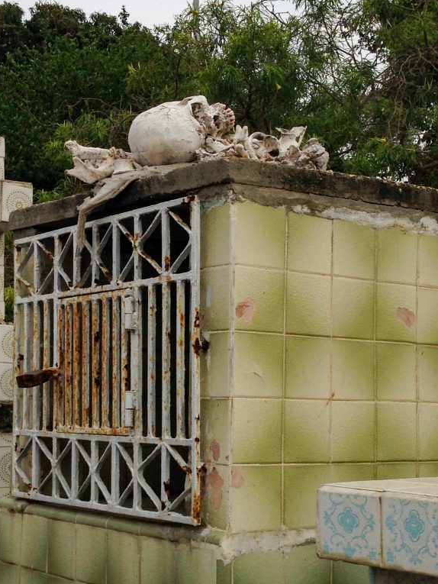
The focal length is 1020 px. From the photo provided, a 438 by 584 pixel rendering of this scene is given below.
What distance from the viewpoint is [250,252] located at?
11.8ft

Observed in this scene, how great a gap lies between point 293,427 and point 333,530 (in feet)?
2.74

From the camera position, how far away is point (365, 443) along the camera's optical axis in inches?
152

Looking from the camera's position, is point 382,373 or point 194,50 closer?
point 382,373

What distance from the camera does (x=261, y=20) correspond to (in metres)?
12.2

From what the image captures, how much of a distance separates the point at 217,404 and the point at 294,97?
912cm

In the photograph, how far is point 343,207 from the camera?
3.89 metres

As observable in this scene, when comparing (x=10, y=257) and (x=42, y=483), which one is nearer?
(x=42, y=483)

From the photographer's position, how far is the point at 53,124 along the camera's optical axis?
62.5 ft

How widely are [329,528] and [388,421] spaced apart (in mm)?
1140

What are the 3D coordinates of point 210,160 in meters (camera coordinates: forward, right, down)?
(3.67, -0.03, -0.47)

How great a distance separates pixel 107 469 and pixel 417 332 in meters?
1.43

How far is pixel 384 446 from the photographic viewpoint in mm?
3911

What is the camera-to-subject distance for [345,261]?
387 centimetres

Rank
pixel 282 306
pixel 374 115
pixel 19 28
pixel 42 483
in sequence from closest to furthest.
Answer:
pixel 282 306, pixel 42 483, pixel 374 115, pixel 19 28

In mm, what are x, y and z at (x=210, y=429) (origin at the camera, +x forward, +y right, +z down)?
(3563, -28, 482)

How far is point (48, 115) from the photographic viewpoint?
779 inches

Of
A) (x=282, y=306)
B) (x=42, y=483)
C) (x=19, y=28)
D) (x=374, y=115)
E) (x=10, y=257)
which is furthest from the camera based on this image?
(x=19, y=28)

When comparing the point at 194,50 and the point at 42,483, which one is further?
the point at 194,50

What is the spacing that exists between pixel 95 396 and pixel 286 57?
858cm

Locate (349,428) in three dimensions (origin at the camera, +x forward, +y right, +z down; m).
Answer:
(3.82, 0.49, 0.51)

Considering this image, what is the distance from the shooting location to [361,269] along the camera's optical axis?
12.8 ft

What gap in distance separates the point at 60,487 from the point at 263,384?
1.25 m
